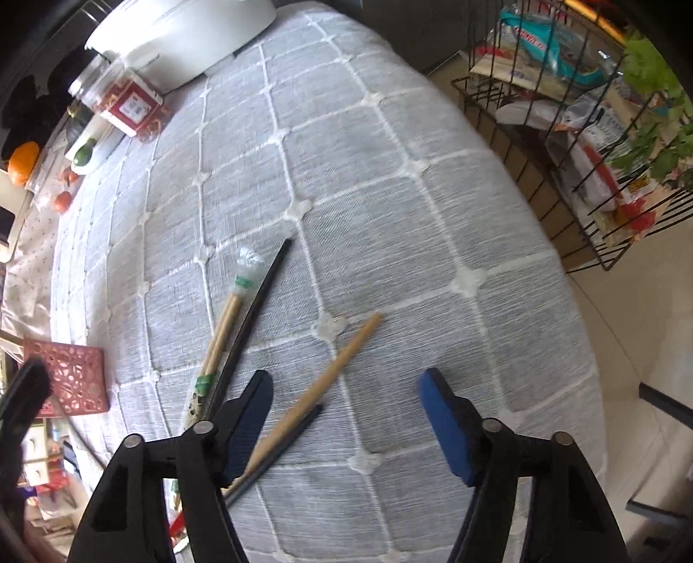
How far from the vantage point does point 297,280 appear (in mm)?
141

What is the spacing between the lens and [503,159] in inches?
10.59

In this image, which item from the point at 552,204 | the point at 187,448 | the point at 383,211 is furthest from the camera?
the point at 552,204

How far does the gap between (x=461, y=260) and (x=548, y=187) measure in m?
0.232

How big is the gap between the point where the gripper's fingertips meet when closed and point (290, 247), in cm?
7.8

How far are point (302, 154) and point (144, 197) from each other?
17.3 centimetres

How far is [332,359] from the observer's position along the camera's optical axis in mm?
131

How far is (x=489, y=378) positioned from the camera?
0.357 feet

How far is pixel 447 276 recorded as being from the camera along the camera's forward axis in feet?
0.397

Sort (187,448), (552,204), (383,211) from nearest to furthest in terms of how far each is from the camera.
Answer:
(187,448) → (383,211) → (552,204)

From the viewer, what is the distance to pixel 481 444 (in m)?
0.069

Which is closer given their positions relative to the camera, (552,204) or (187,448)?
(187,448)

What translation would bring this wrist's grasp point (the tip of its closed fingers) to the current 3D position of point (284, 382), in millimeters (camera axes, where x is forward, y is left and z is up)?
(6, 35, -5)

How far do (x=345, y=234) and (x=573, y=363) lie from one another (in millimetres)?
143

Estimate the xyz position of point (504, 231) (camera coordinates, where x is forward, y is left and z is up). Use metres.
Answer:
(0.117, -0.080, 0.038)

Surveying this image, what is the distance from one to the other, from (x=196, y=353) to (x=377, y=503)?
140 millimetres

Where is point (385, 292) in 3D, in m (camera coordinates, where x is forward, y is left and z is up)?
(0.129, -0.018, 0.006)

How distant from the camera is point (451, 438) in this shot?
79 millimetres

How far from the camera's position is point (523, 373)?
4.12 inches

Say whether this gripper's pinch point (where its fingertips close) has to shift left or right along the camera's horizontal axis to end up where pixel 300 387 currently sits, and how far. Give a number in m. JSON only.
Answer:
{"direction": "left", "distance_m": 0.026}

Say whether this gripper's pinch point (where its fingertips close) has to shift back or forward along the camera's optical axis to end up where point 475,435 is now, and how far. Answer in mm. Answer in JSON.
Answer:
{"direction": "back", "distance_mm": 59}

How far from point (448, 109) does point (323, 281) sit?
0.477 feet

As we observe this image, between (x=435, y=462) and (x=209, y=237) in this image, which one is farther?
(x=209, y=237)

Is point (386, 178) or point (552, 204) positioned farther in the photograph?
point (552, 204)

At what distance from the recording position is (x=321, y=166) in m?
0.148

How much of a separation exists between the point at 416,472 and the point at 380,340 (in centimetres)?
7.0

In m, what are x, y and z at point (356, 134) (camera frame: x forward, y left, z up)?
(0.146, -0.005, 0.109)
